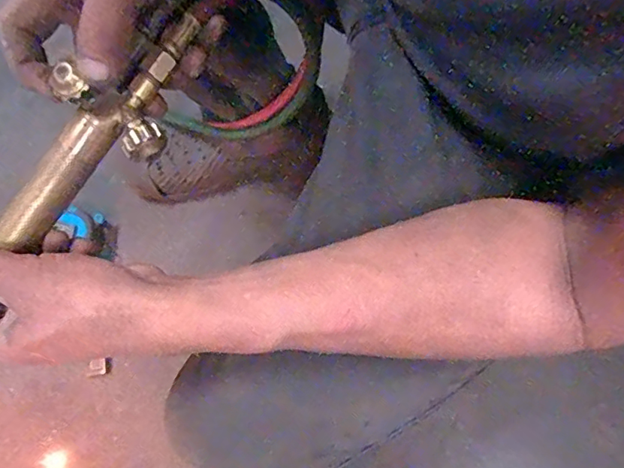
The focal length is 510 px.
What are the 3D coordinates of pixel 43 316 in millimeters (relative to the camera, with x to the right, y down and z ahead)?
(-147, 45, 266)

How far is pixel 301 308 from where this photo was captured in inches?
10.88

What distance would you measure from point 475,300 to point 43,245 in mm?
260

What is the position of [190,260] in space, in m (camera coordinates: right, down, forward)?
(-0.166, 0.038, 0.680)

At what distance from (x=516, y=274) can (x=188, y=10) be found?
0.783 feet

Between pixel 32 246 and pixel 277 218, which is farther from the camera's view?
pixel 277 218

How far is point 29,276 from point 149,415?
0.36 meters

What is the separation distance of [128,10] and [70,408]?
0.47m

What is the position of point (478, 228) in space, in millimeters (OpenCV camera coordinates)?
(92, -1, 290)

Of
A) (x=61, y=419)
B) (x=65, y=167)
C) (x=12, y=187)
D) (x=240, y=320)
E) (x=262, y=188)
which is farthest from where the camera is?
(x=12, y=187)

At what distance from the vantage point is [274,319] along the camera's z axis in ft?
0.90

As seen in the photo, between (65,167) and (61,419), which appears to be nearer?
(65,167)

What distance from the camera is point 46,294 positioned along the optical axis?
0.865ft

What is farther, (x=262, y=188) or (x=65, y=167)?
(x=262, y=188)

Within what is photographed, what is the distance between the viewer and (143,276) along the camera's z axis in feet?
0.96

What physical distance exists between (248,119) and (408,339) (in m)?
0.37

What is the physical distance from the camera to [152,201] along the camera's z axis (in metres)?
0.69

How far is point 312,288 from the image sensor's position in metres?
0.28

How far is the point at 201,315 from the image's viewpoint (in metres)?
0.27

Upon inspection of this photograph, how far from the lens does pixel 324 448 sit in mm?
328

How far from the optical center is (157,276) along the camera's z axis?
299 mm

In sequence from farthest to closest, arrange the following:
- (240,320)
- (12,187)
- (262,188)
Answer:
(12,187), (262,188), (240,320)

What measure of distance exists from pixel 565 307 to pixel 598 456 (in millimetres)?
423
